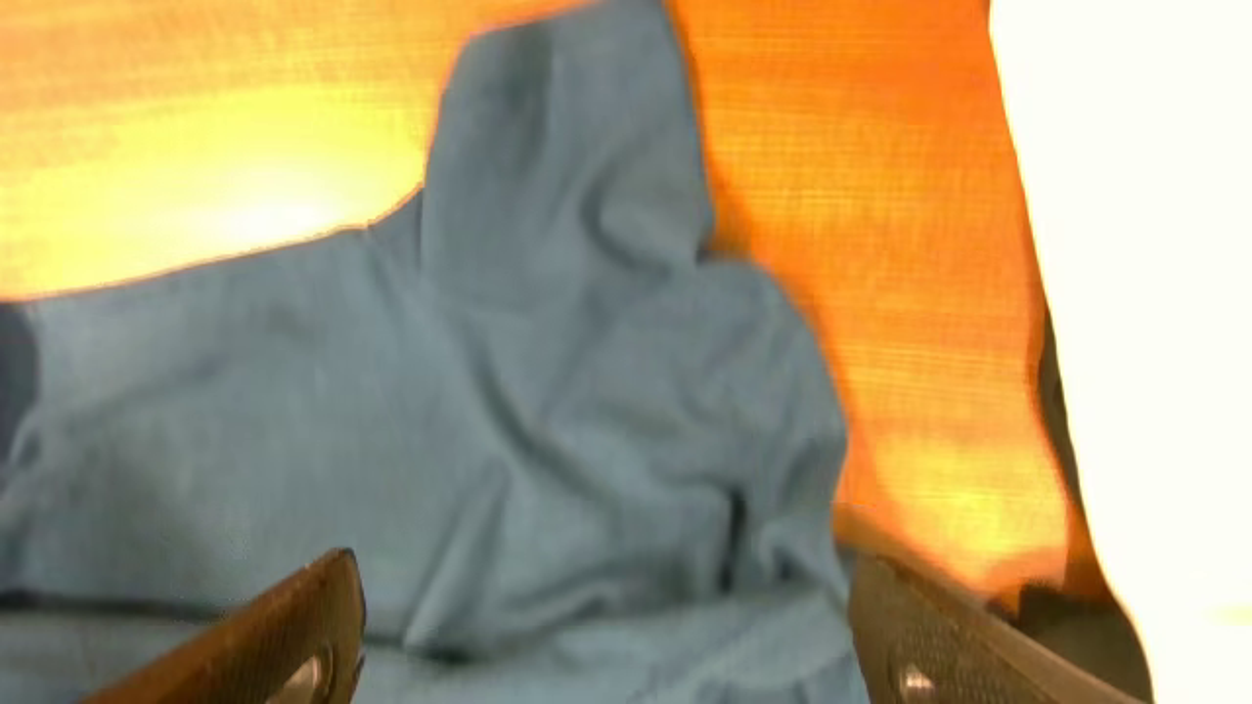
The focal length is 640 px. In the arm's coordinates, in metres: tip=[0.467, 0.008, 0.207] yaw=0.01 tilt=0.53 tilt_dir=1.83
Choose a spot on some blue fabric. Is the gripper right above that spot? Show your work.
Blue fabric: pixel (497, 394)
Going straight down, the gripper lands at: (686, 460)
Gap right in the image ~ -0.096 m
Gap up in the image ~ 0.032 m
Image right, in the arm's axes = (cos(yaw), sin(yaw)) = (cos(0.01), sin(0.01)) = (1.000, 0.010)
Image up, in the arm's axes = (-sin(yaw), cos(yaw)) = (-0.010, 1.000)
Move = gap right * image right + gap up * image up = -0.096 * (1.000, 0.010) + 0.032 * (-0.010, 1.000) = (-0.096, 0.031) m
Goal = tip + move = (0.467, 0.008) + (-0.096, 0.031) = (0.371, 0.039) m
Length of the move = sqrt((-0.096)**2 + 0.031**2) = 0.101 m
Lined up (within 0.02 m)? 0.101 >= 0.02, so no
